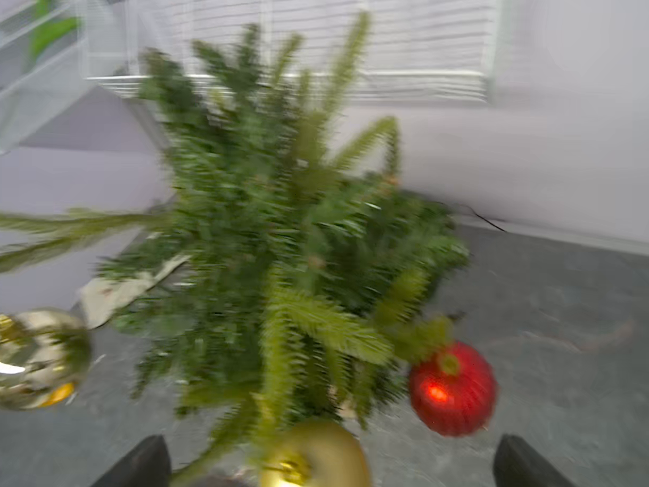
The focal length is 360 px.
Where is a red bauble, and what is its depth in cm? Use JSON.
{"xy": [455, 390], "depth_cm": 21.2}
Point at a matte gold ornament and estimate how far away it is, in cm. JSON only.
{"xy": [317, 479], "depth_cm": 16.5}
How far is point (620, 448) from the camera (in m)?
0.361
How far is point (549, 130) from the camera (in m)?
0.432
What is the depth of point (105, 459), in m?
0.496
